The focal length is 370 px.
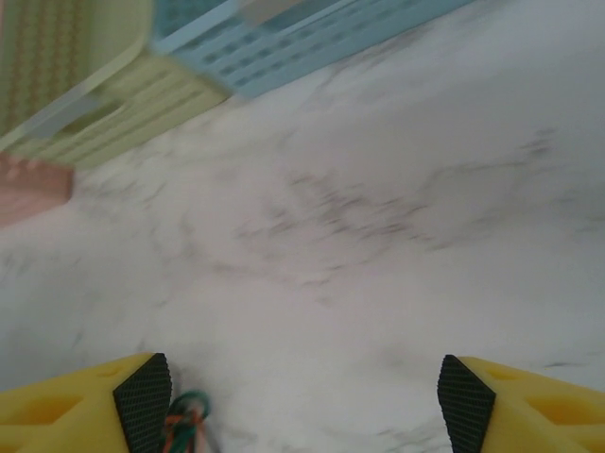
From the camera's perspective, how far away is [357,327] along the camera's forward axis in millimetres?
208

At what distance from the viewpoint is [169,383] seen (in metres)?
0.10

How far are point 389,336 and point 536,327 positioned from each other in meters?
0.07

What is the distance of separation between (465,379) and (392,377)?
123 mm

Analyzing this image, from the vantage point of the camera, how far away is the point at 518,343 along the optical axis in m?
0.17

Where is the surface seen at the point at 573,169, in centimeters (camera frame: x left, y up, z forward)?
(-12.7, 2.8, 17.3)

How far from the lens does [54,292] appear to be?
364 millimetres

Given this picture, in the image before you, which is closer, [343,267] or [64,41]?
[343,267]

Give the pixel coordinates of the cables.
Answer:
(185, 419)

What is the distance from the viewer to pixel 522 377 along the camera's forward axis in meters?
0.08

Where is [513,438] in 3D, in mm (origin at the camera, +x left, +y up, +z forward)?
(-36, -36, 63)

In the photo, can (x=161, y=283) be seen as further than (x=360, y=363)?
Yes

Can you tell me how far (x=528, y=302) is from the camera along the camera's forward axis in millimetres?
171

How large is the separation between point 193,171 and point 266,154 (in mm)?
71

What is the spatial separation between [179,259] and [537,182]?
240 mm

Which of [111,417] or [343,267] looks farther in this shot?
[343,267]

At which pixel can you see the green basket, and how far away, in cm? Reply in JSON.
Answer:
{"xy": [76, 66], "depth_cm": 39.5}

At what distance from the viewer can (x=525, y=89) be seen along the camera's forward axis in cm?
19.0

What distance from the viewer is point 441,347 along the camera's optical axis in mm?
185
